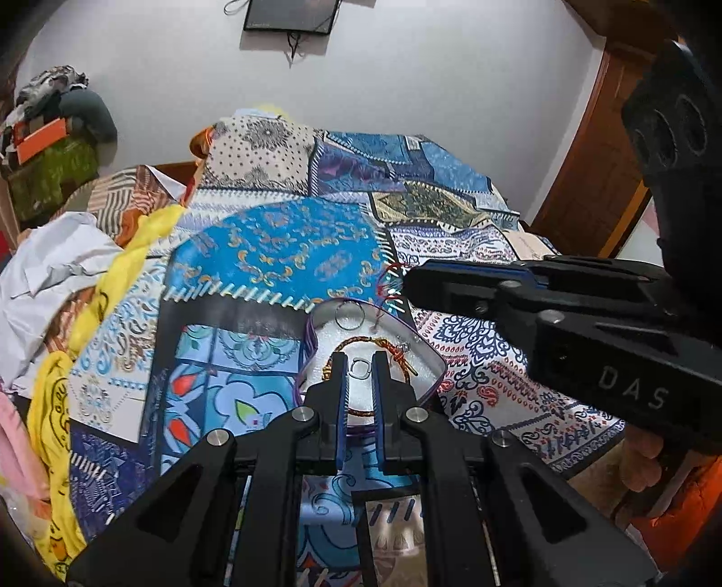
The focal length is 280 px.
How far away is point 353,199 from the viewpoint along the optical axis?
1.456ft

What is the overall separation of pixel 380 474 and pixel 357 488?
17 millimetres

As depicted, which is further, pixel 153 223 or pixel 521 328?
pixel 153 223

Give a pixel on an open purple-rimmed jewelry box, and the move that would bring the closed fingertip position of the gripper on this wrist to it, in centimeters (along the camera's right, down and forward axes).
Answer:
(424, 356), offset (4.3, 1.1, 5.6)

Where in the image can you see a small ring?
(359,367)

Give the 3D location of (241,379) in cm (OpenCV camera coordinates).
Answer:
(-8.4, 6.0, 17.2)

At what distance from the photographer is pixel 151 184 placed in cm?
62.8

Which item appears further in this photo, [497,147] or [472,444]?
[497,147]

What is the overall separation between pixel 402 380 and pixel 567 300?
0.13 meters

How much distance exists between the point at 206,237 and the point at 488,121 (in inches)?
70.27

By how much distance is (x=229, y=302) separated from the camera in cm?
19.8

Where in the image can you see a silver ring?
(349, 314)

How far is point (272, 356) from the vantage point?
0.19m

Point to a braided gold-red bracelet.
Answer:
[361, 344]

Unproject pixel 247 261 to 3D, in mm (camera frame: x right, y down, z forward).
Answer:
(-102, -26, 229)

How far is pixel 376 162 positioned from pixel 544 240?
1.475ft

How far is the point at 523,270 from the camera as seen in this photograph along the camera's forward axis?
9.8 cm

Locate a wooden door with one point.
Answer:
[595, 149]

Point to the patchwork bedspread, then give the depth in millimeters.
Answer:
[280,257], 258 millimeters

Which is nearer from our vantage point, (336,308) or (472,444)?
(472,444)

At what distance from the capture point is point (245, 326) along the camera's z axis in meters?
0.19

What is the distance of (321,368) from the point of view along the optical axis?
0.542 ft

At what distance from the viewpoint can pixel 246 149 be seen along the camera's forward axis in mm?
465
